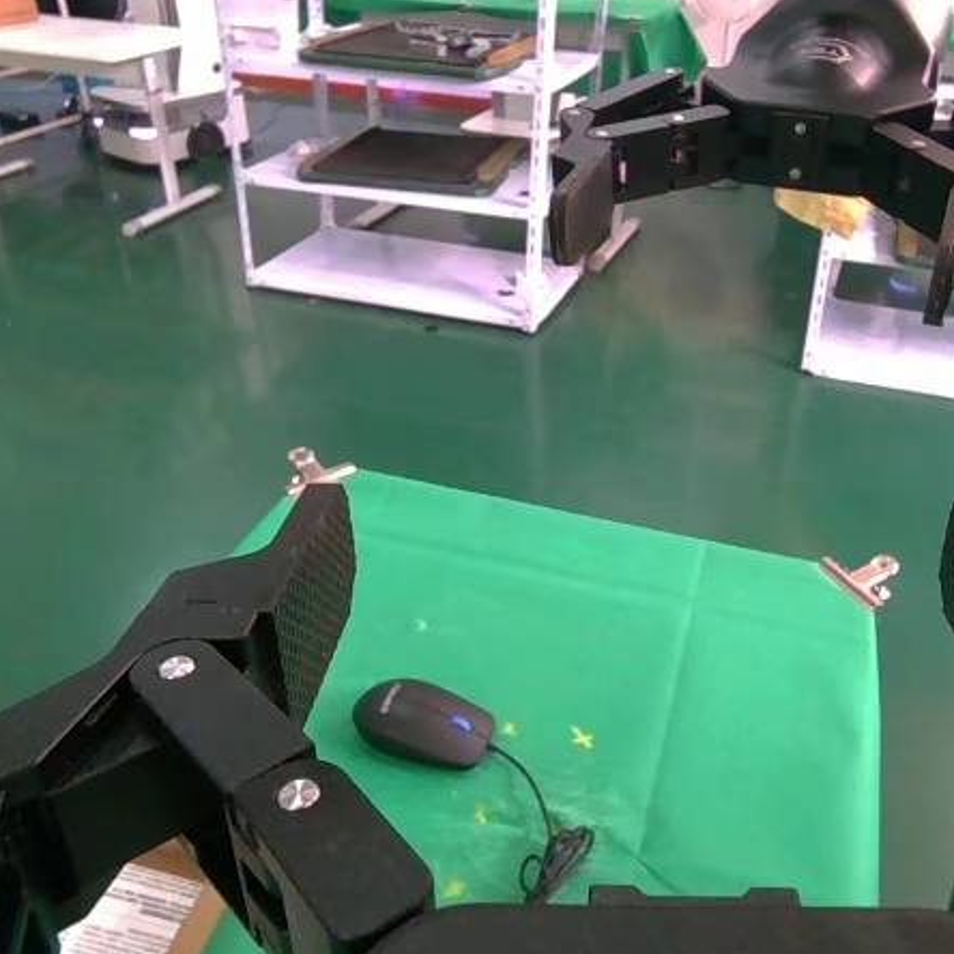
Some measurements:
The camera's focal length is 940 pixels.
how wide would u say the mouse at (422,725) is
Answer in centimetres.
5
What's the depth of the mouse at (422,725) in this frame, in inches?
26
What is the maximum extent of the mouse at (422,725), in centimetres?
10
